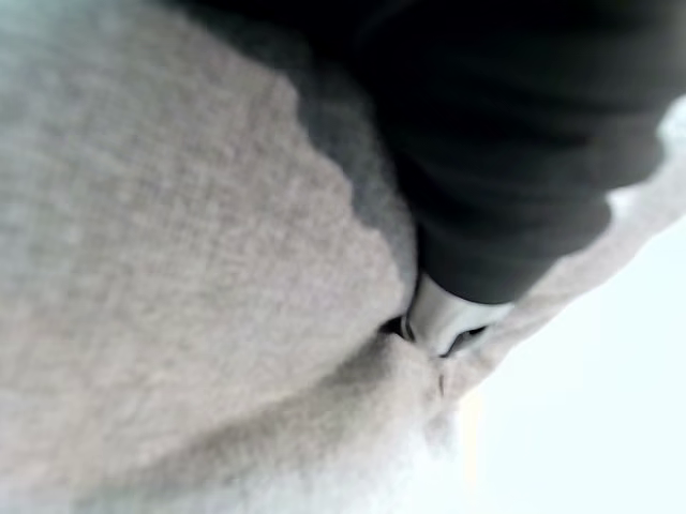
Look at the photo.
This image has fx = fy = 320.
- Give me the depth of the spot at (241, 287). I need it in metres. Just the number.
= 0.060
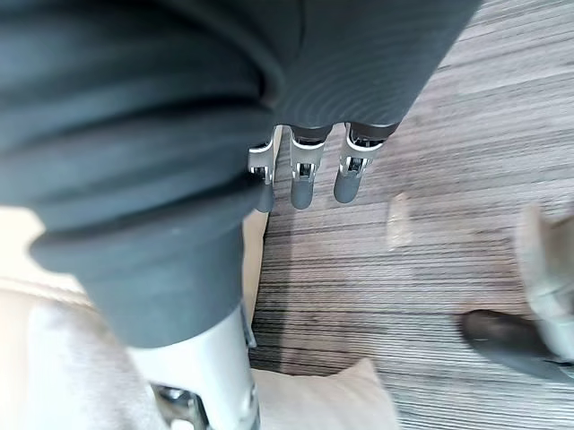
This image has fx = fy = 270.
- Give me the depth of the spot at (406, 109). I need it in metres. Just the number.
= 0.091
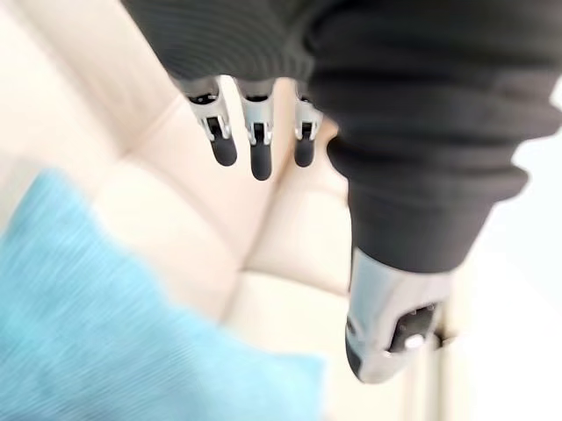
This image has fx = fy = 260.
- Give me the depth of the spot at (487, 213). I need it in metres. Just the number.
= 0.064
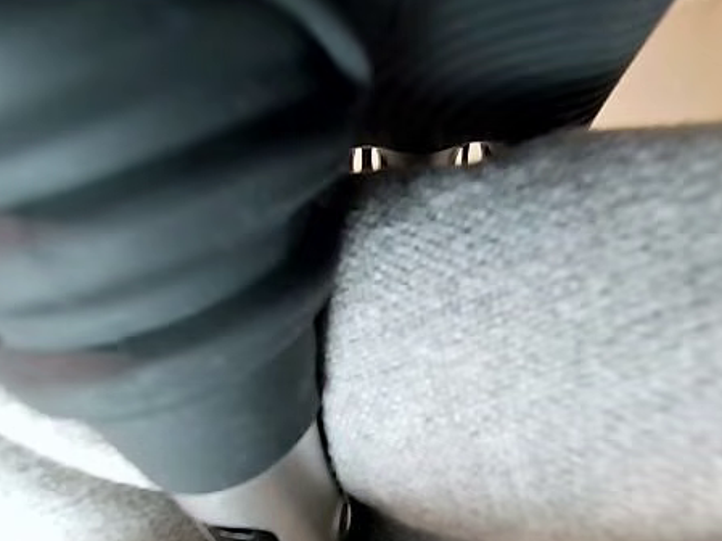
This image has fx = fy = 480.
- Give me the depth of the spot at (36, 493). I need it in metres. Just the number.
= 0.069
